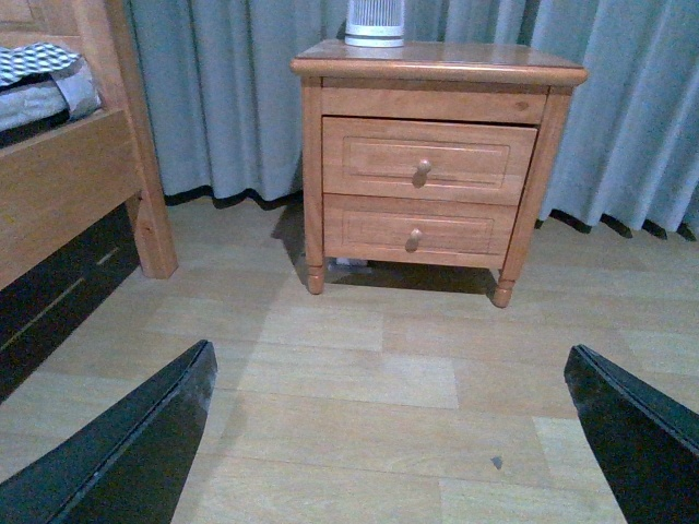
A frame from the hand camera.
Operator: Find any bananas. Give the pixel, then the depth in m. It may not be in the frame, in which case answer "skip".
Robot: skip
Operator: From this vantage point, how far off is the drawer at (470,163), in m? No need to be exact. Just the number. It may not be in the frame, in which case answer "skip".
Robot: 0.77
